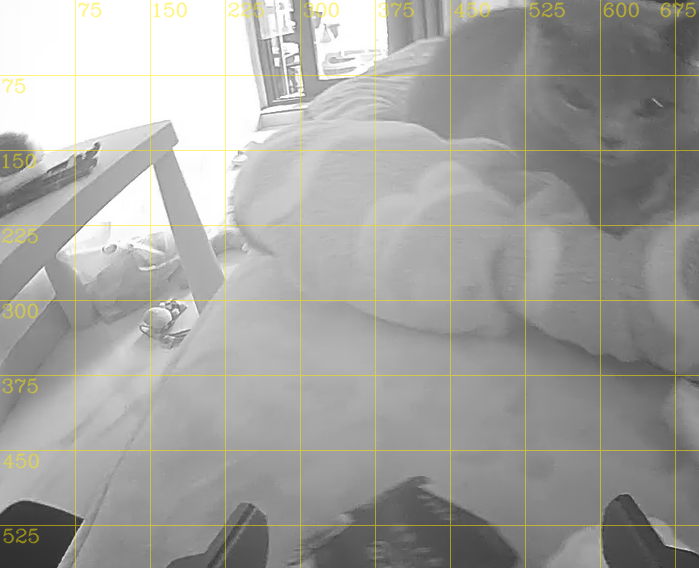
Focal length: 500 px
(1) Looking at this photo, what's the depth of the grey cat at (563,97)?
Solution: roughly 23.5 centimeters
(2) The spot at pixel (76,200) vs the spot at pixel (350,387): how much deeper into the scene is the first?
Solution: roughly 35.6 centimeters
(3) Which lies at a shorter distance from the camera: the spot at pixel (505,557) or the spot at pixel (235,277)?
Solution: the spot at pixel (505,557)
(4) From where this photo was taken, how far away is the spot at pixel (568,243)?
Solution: roughly 24.4 centimeters
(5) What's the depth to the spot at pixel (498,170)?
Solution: roughly 27.3 centimeters
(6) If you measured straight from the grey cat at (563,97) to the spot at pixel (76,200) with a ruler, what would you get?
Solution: roughly 61.2 centimeters
